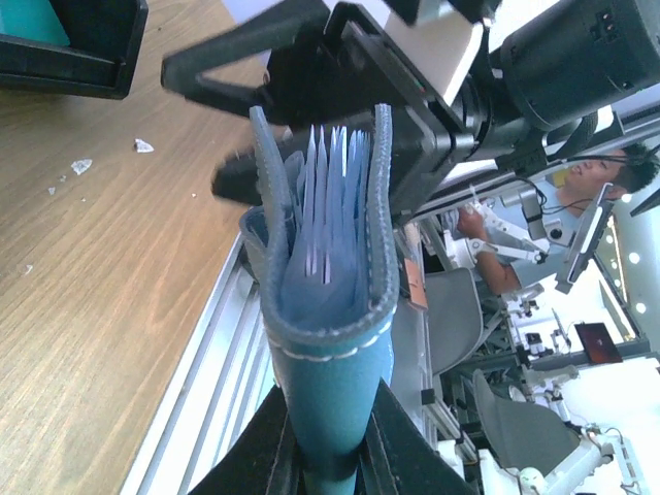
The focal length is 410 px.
How far back from the lens is pixel [102, 30] (cm)? Return JSON. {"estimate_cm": 27.8}
Find out if pixel [576, 375] is farther than 200 cm from the camera
Return JSON. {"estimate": true}
Please tell me the depth of pixel [447, 200] as seen from the camera. I need it in cm. Return JSON. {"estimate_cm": 78.9}
What distance is pixel [559, 392] from the camera at (cm)? Return JSON. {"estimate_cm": 314.8}
Tell me how far it is between pixel [102, 30] and pixel [447, 200]. I need it in cm. Return JSON. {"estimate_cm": 64.3}
Quick check: how far is pixel [576, 375] from pixel [420, 117] (cm)? Return JSON. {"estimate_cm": 370.1}
